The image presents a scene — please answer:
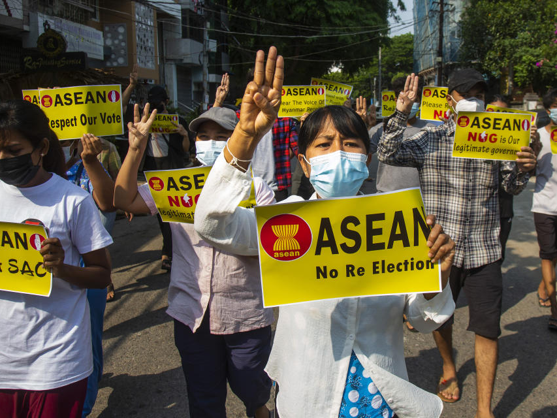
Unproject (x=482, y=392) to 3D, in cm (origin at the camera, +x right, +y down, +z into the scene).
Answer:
(125, 113, 318)

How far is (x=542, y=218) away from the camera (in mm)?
5008

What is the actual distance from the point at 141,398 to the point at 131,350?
803 mm

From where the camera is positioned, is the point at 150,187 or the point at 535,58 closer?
the point at 150,187

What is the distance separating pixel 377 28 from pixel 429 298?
27456 mm

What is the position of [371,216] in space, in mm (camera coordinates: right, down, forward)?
(301, 24, 1674)

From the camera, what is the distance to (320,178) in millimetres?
1877

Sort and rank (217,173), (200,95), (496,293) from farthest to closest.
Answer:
1. (200,95)
2. (496,293)
3. (217,173)

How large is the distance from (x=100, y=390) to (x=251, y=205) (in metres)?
2.13

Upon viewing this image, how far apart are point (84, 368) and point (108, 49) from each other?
1969 centimetres

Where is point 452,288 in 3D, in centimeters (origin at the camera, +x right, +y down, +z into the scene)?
(113, 52, 336)

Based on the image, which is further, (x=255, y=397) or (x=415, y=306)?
(x=255, y=397)

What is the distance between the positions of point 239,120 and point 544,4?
22.5m

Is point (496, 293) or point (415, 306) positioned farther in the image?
point (496, 293)

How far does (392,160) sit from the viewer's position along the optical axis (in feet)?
11.0

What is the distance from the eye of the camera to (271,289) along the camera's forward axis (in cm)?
167

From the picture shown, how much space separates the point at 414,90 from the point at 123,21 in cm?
2119

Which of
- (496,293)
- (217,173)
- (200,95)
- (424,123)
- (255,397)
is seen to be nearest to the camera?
(217,173)

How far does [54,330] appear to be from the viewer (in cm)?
215

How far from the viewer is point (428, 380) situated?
381 centimetres

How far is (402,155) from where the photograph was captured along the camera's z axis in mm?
3387

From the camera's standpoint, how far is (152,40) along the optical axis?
76.7ft

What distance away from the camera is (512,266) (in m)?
6.54
